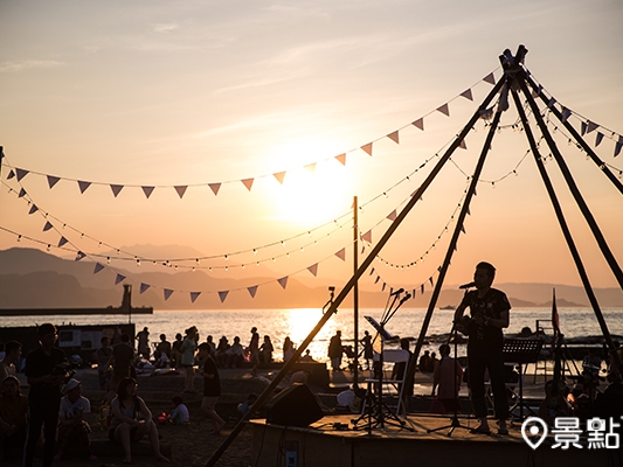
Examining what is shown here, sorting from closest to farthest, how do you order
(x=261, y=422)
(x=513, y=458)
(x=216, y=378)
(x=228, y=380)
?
(x=513, y=458) → (x=261, y=422) → (x=216, y=378) → (x=228, y=380)

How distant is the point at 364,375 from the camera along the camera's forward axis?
3130 centimetres

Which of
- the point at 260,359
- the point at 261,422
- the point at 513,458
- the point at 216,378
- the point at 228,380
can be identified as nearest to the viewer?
the point at 513,458

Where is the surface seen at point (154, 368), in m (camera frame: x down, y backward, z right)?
(4.51, -27.69, -5.24)

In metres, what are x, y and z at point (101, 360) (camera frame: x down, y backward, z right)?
(3.76, -24.57, -6.24)

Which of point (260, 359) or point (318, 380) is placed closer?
point (318, 380)

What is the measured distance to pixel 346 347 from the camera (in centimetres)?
2992

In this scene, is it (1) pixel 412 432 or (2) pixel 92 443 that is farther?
(2) pixel 92 443

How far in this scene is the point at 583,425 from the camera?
11.4 meters

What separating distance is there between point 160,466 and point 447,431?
4.71 metres

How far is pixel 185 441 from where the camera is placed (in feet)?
52.0

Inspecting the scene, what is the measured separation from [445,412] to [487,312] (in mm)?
5603

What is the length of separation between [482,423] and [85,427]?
6419 mm

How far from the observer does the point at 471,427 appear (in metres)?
11.3

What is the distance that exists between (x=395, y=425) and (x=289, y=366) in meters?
1.92

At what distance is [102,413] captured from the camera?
17.1 m

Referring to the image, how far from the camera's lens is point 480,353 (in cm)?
1065

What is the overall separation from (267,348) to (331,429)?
69.8ft

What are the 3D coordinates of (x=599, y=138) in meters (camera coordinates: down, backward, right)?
(-1.74, -15.23, 5.26)

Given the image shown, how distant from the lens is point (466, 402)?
2032cm

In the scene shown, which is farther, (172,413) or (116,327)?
(116,327)

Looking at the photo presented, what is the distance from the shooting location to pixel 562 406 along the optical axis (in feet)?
44.9

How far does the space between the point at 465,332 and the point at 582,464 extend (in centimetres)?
205
